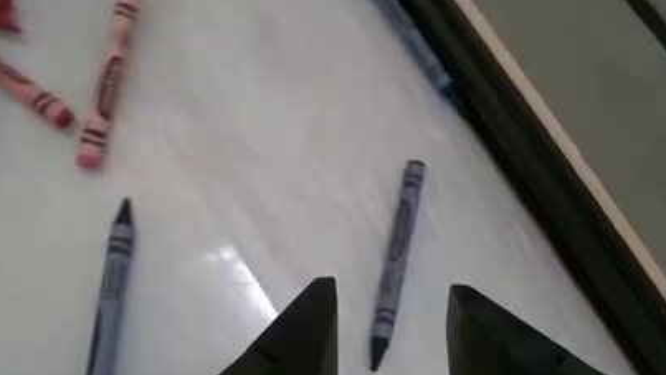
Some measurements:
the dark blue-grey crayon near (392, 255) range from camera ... 23.2cm
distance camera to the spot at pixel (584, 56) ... 139.0cm
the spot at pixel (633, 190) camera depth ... 122.9cm
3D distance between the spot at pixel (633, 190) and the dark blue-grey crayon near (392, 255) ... 120.4cm
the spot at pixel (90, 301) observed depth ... 20.8cm
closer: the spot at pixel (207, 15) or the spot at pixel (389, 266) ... The spot at pixel (389, 266)
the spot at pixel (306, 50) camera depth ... 27.7cm
